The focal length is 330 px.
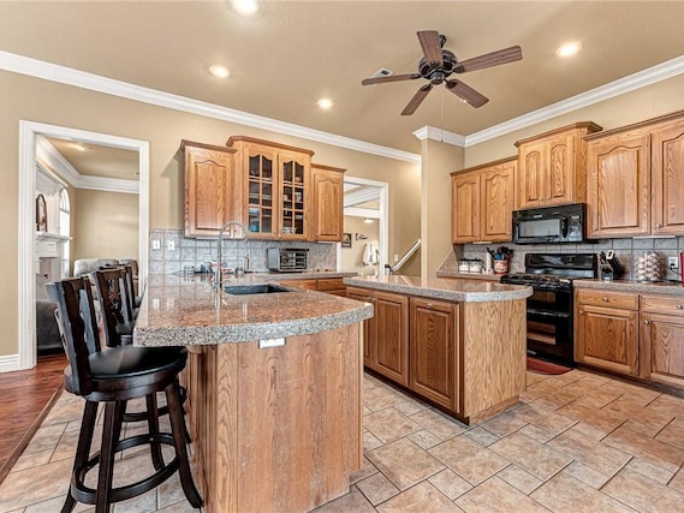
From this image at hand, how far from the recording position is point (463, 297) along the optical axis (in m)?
2.07

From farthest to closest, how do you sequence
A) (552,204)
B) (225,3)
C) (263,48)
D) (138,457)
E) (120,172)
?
(120,172), (552,204), (263,48), (225,3), (138,457)

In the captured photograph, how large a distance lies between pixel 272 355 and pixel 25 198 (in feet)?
11.0

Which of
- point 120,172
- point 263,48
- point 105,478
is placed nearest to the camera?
point 105,478

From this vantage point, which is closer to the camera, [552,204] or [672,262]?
[672,262]

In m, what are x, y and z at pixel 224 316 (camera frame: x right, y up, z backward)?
(-0.44, -0.23, -1.27)

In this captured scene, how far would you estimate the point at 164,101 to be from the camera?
3.75 meters

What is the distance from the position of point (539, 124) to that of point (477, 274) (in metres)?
2.05

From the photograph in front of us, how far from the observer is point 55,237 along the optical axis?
5902 millimetres

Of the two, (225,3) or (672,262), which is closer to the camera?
(225,3)

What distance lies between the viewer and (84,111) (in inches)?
134

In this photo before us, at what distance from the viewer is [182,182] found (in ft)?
12.7

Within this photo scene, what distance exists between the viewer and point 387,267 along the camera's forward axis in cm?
524

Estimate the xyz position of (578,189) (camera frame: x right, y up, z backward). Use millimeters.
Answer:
(2491, 706, -3455)

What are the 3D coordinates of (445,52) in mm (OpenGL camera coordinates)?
(828, 1632, -2654)

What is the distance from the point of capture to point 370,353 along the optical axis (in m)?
2.96

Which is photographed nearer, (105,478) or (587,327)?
(105,478)

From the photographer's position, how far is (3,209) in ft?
10.2

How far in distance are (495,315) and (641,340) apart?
1.59 meters

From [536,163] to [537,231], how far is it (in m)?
0.78

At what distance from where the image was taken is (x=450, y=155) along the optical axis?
16.1ft

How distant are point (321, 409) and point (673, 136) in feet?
12.0

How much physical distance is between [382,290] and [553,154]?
8.57 ft
